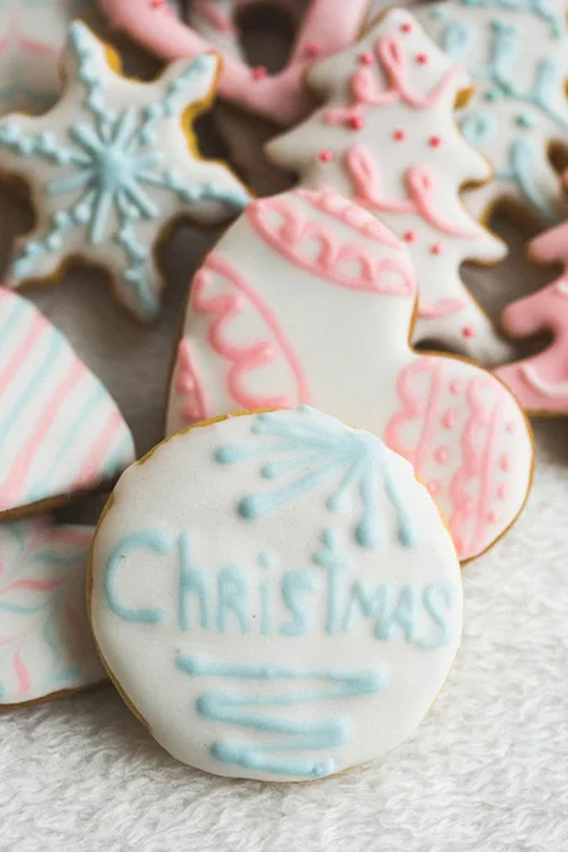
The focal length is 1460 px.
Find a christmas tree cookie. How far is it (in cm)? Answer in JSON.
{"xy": [403, 166], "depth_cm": 31.2}
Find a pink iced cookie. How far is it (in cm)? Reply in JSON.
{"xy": [347, 354], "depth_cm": 28.9}
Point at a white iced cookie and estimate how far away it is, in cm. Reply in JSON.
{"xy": [274, 595], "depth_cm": 26.1}
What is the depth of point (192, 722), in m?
0.26
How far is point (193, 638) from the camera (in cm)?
26.0
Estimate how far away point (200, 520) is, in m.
0.26
